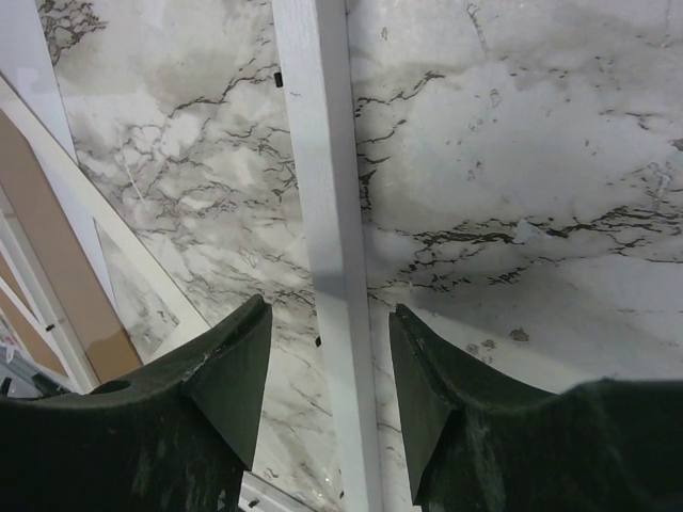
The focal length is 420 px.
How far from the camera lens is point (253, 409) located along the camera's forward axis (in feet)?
0.433

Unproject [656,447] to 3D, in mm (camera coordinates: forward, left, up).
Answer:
(32, -24, -15)

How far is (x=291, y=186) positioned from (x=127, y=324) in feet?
0.731

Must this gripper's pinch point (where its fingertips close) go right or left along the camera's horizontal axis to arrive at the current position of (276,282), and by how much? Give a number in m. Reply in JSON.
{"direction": "left", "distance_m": 0.026}

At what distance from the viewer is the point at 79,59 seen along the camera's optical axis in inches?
7.74

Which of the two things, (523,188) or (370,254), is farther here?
(370,254)

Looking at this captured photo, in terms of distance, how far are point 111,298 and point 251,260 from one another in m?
0.170

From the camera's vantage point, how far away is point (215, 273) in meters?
0.218

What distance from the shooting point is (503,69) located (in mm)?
106

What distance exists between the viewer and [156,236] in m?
0.232

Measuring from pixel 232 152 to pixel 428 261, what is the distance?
0.091m

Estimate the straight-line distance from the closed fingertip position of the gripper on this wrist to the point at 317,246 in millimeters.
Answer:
24

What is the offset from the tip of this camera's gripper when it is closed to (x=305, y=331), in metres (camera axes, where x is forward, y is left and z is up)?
(0.050, 0.013, -0.015)

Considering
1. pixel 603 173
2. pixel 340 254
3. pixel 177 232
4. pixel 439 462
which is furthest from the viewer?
pixel 177 232

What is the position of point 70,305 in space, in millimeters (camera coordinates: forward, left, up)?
(356, 236, -40)

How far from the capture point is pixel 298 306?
194 millimetres

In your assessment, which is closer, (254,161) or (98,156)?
(254,161)

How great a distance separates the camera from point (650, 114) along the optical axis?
94 mm

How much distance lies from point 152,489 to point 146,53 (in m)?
0.169

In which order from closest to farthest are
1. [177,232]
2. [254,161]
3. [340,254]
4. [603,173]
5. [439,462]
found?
[439,462] < [603,173] < [340,254] < [254,161] < [177,232]

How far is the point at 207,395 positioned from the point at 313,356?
0.121 meters

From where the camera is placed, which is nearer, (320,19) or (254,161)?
(320,19)

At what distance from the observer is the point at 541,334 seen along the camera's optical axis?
0.134 meters

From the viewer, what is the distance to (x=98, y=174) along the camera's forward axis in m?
0.236

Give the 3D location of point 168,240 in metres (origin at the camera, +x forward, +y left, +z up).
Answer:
(0.228, 0.097, 0.010)

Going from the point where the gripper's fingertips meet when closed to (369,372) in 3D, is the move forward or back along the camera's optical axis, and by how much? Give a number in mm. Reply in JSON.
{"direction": "forward", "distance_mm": 33}

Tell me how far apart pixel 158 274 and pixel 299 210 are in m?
0.130
